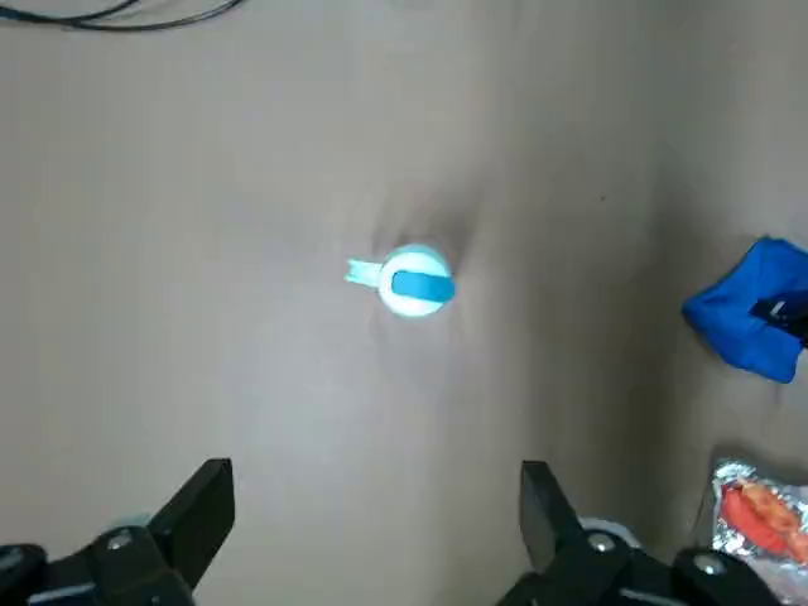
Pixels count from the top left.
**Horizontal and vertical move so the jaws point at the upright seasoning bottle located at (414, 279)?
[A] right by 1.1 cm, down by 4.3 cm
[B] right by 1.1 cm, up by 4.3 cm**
B

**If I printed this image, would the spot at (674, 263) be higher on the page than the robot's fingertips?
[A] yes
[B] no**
A

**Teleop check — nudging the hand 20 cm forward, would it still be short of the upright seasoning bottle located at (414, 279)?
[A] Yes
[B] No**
A

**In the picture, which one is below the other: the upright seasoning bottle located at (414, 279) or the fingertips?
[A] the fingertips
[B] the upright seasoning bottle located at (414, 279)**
A

